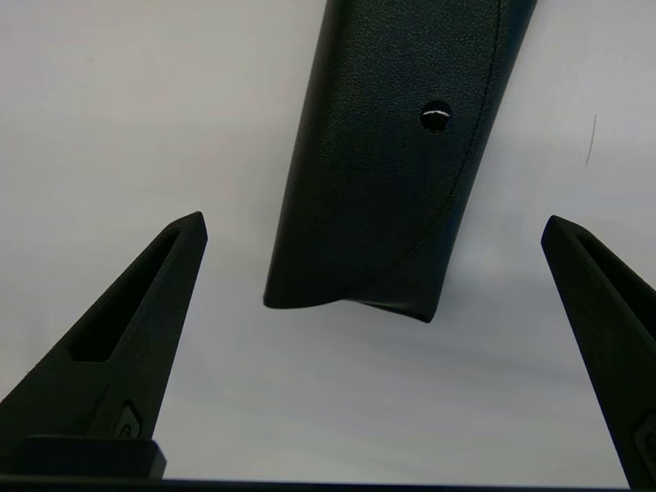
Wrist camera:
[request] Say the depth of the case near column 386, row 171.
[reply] 6.3 in
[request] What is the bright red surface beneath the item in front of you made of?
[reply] The surface is whitish, not red.
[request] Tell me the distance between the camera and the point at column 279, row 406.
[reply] 9.5 in
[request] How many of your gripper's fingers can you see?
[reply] I can see two of my gripper's fingers.
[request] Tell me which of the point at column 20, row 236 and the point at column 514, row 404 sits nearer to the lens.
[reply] the point at column 514, row 404
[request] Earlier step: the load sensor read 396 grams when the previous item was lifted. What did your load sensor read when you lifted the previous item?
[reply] The load sensor read 396 grams.
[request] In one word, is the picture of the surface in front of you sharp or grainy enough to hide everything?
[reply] Sharp
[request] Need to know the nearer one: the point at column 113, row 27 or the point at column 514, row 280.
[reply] the point at column 514, row 280
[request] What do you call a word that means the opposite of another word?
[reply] An antonym
